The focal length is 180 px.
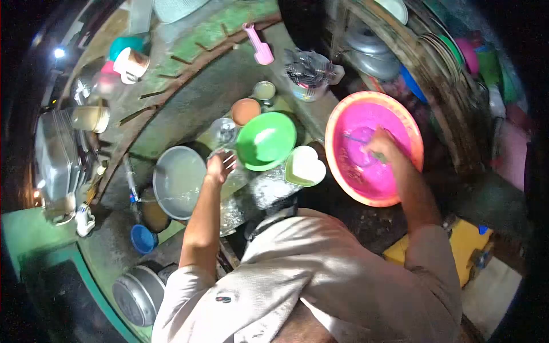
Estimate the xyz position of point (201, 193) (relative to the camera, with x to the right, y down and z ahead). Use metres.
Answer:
(-0.201, 0.038, 0.489)

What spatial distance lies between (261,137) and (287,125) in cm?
14.1

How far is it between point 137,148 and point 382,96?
1009 millimetres

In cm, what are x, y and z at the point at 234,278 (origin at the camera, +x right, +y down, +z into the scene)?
(-5.4, 14.9, 23.6)

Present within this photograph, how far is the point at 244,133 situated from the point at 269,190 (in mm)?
330

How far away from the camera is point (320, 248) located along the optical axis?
0.270m

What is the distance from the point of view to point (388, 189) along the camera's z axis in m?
0.509

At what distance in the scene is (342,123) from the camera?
554mm

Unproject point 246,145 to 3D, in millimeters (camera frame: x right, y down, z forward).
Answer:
(-113, -171, 840)

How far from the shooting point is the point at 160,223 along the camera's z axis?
100.1 cm

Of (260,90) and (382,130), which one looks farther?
(260,90)

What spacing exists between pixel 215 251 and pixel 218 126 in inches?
28.42

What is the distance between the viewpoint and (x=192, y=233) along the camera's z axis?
38.5 cm

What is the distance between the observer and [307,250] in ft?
0.899

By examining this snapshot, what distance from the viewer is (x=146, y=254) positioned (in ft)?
2.903

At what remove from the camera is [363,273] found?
178 millimetres

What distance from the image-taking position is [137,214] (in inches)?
40.93

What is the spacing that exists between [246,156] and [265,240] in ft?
1.853

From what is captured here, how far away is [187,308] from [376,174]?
65.1cm
